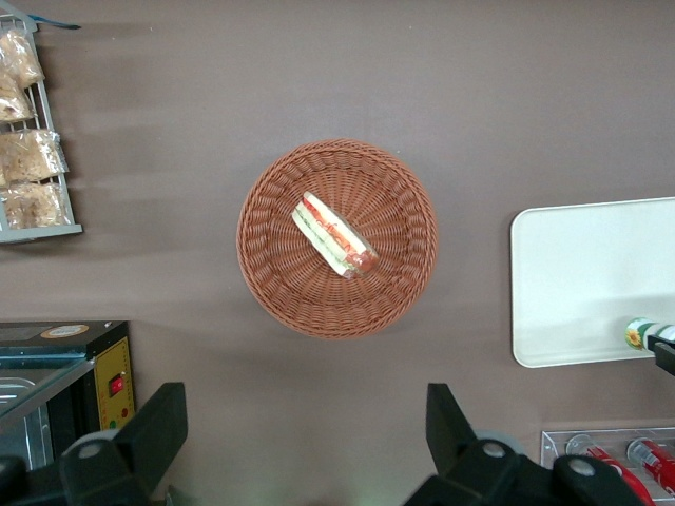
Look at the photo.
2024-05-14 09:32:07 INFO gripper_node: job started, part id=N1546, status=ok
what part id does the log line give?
the part id in the log line is N1546.
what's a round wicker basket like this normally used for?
it's normally used for holding or serving food like bread or fruit.
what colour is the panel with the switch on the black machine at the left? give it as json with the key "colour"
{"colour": "yellow"}
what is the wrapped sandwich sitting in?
the round wicker basket
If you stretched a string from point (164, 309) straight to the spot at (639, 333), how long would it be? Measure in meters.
0.751
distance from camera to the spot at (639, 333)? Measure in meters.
0.645
